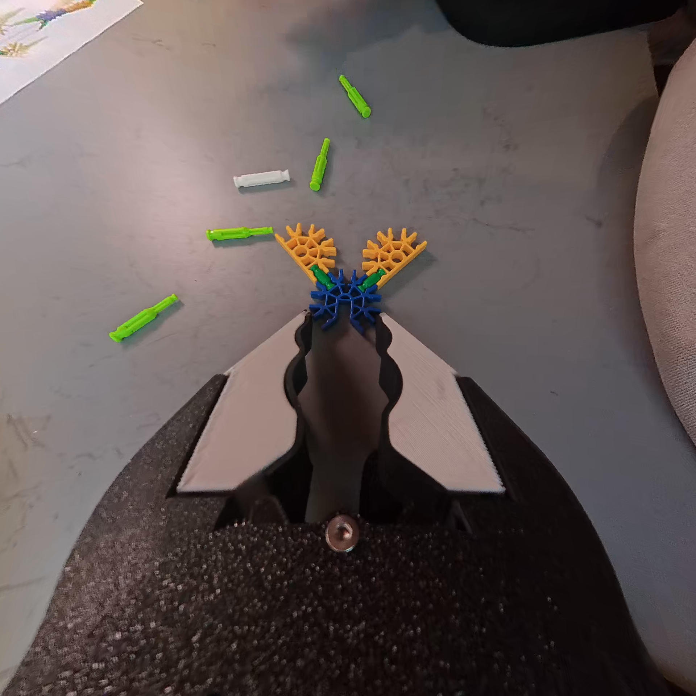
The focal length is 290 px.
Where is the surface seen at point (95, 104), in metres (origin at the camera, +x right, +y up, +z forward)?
(-0.173, 0.167, 0.200)

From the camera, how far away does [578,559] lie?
0.171 feet

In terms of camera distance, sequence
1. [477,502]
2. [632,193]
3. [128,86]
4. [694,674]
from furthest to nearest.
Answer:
[128,86] > [632,193] > [694,674] > [477,502]

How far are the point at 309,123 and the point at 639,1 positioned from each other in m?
0.245

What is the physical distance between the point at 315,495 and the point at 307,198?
6.48 inches

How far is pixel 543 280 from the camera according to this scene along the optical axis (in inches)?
6.33

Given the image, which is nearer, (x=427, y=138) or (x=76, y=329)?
(x=76, y=329)

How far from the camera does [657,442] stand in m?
0.137

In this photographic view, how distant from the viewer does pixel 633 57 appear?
205 mm

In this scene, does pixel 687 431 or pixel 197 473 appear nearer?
pixel 197 473

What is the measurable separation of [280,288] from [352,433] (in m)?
0.087

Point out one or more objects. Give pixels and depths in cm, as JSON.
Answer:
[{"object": "white rod", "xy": [261, 179], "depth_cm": 17.6}, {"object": "blue connector", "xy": [344, 297], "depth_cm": 15.5}, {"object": "grey table", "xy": [489, 188], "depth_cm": 17.8}, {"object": "grey cushion", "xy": [670, 263], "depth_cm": 13.7}]

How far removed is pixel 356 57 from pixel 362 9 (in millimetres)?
52

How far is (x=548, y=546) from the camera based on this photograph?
0.054m

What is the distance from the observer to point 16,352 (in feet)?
0.502

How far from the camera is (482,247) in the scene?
0.167 m

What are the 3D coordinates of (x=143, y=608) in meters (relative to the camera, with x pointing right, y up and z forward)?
(-0.030, -0.038, 0.043)

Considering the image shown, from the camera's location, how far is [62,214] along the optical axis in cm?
17.6
